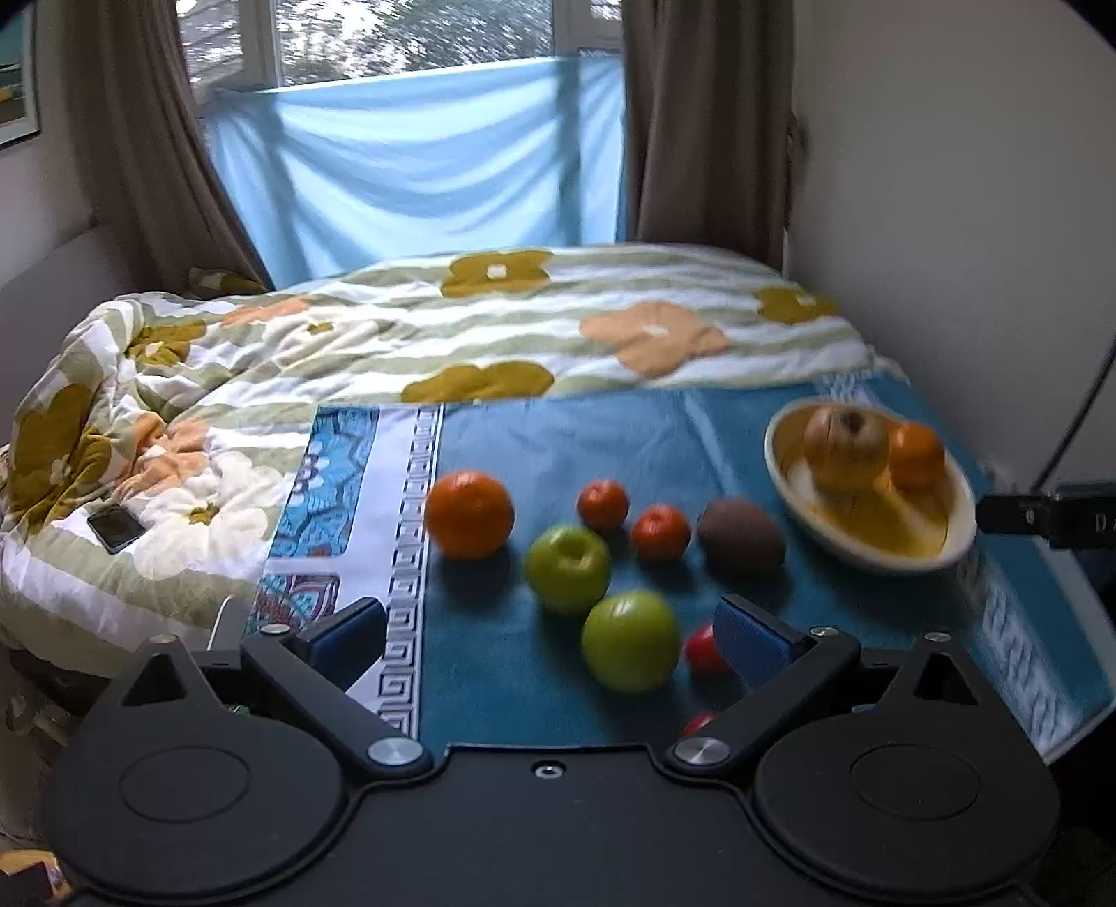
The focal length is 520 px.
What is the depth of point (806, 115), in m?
1.100
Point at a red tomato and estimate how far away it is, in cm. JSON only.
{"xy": [695, 647], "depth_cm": 28.1}
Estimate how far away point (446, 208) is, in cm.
147.9
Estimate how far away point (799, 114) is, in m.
1.127
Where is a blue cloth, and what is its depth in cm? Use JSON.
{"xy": [339, 178], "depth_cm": 134.4}
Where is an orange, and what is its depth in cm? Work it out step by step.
Pixel: (471, 515)
Edge pixels: (469, 470), (469, 559)
Apparent size = 559 - 470 = 89 px
Actual size: about 5.9 cm
Distance from the camera = focal length * actual size / apparent size = 520 * 5.9 / 89 = 34.5 cm
